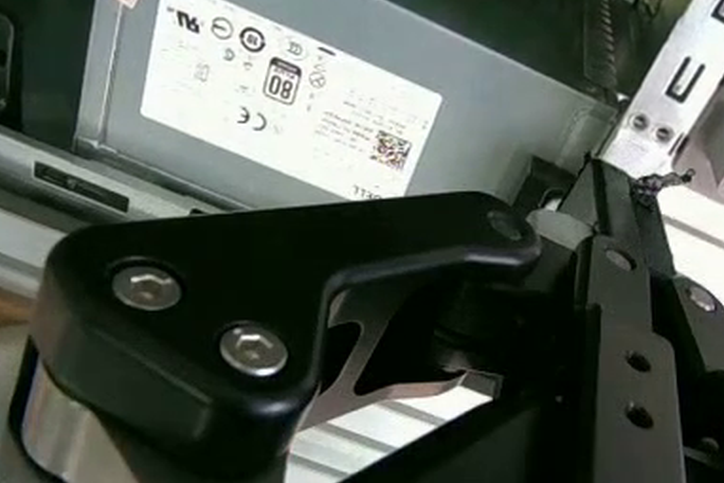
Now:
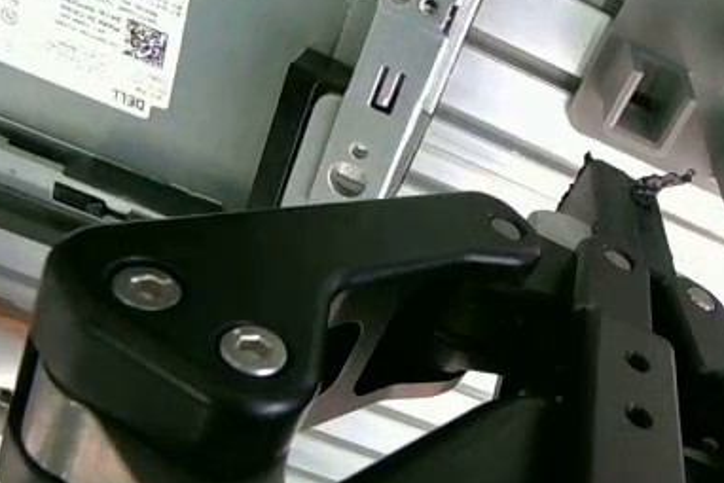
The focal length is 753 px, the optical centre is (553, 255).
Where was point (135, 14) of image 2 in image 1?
[386, 126]
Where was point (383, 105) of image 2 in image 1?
hidden
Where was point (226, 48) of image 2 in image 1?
[461, 154]
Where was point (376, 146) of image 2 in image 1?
hidden
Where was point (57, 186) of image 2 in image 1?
hidden
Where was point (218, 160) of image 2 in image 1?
hidden
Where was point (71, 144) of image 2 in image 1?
hidden
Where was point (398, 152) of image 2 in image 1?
hidden
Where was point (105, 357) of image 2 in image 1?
on the gripper
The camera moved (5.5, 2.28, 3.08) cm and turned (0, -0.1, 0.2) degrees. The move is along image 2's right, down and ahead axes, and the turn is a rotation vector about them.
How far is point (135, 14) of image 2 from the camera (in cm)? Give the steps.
Same point in image 1: (386, 126)
Lens distortion: small
With the camera's turn undone = (386, 126) rotated by (0, 0.1, -0.2) degrees = (387, 127)
Disparity in x = 387 − 135 = 252 px
Pixels from centre = 387 − 553 = -166 px
Depth = (focal length × move right − pixels from centre × move ahead) ÷ disparity = (753 × 5.5 − (-166) × 3.08) ÷ 252 = (4141.5 − (-511.28)) ÷ 252 = 4652.78 ÷ 252 = 18.5 cm
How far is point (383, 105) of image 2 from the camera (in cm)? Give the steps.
Same point in image 1: hidden, so can't triangulate
Estimated depth ≈ 17.6 cm
